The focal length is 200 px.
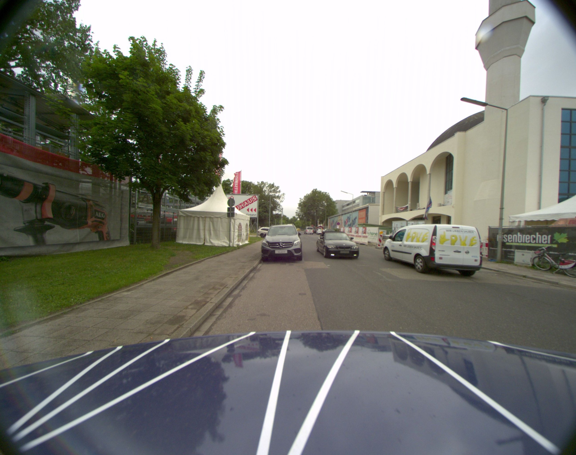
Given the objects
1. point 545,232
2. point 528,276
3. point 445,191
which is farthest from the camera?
point 445,191

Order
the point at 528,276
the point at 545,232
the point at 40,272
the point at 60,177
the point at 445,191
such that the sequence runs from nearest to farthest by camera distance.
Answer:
the point at 40,272, the point at 60,177, the point at 528,276, the point at 545,232, the point at 445,191

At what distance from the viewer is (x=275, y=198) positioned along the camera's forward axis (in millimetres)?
76717

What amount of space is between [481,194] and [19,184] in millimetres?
28035

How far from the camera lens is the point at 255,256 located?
37.4ft

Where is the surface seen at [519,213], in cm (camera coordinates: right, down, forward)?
(1745, -122, 1532)

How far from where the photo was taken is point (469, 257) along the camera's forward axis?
6048 mm

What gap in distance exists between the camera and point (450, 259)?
610cm

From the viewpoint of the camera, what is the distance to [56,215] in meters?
7.62

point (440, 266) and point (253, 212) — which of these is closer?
point (440, 266)

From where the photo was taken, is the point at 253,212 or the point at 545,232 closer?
the point at 545,232

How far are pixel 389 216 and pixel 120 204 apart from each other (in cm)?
3592

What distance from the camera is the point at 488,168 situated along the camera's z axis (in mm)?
17490

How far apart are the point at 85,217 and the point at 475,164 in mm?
29019

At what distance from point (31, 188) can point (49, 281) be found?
426 cm

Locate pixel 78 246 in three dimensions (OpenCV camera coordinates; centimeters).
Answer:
(-882, 71, 848)

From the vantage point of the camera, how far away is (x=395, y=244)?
9.16 meters

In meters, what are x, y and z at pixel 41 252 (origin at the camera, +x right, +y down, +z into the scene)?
(-8.74, 0.81, 7.13)

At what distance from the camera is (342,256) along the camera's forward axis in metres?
10.1

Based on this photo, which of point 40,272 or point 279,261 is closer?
point 40,272

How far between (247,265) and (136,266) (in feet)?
12.8

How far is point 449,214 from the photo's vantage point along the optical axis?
21648 mm

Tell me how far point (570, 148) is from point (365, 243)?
1598 centimetres
